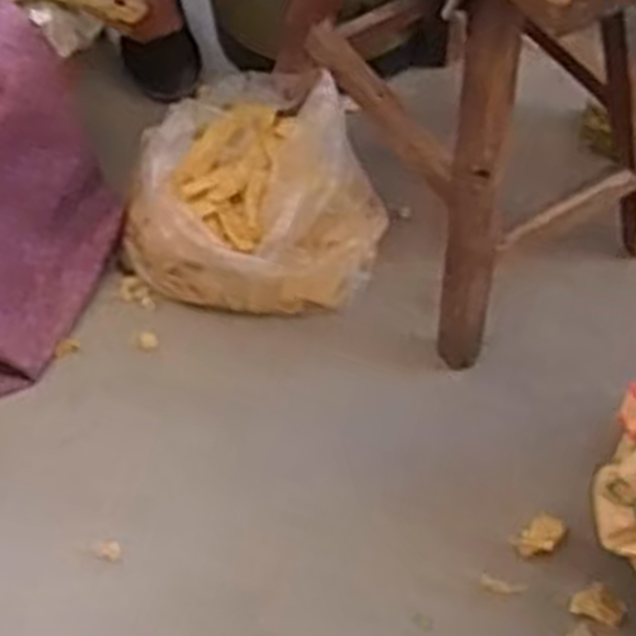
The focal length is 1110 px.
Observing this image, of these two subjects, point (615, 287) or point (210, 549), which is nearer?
point (210, 549)

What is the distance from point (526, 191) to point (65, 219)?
50.8 centimetres

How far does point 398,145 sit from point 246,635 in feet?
1.503

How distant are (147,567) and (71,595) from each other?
0.069 meters

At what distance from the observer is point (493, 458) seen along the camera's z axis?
3.369 ft

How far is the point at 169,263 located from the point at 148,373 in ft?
0.369

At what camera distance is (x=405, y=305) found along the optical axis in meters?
1.110

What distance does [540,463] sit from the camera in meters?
1.016

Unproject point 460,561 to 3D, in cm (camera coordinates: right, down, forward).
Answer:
(12.4, 21.4, 98.5)

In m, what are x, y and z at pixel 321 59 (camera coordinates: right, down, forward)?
(0.003, -0.251, 1.072)

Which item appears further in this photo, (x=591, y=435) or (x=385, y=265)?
(x=385, y=265)

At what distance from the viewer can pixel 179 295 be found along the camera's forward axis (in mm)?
1119

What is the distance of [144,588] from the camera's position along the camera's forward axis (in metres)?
0.970

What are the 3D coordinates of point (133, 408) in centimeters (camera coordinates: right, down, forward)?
(-17.7, 8.7, 105.9)

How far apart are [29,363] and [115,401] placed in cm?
9.5

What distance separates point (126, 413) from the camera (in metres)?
1.055

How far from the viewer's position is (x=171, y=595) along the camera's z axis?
0.967 metres

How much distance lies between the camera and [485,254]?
98.9cm

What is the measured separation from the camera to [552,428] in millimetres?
1031

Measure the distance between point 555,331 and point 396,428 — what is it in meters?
0.196
